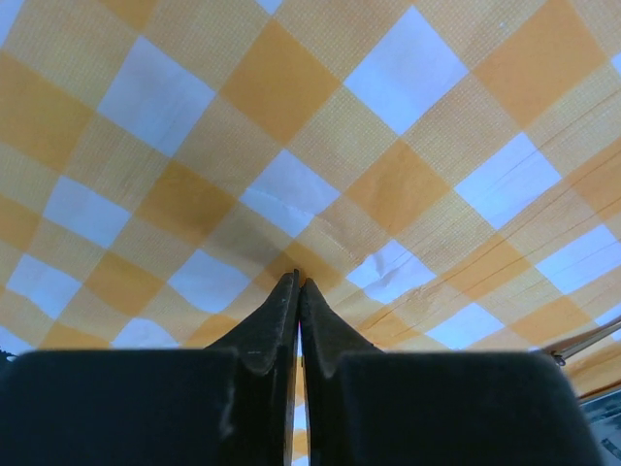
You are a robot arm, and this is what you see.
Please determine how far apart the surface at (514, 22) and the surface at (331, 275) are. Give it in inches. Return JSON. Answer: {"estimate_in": 3.8}
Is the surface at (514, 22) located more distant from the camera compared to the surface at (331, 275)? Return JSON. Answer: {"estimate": false}
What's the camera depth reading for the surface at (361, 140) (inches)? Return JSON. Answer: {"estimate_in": 4.6}
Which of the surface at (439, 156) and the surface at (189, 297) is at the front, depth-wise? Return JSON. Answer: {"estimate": "surface at (439, 156)"}
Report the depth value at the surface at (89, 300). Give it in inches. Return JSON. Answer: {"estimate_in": 6.4}
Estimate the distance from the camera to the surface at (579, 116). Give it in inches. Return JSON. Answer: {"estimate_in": 4.3}
